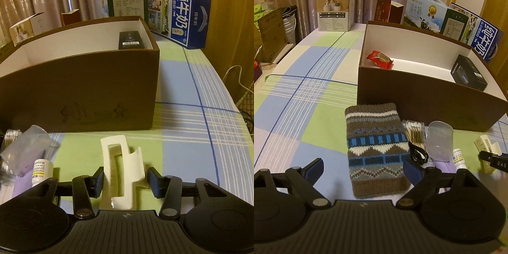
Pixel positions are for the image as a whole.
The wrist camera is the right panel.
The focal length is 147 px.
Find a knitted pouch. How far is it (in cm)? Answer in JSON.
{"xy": [376, 147], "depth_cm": 20.0}
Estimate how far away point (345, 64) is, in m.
0.38
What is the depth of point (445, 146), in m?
0.23
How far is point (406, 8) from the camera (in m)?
0.50
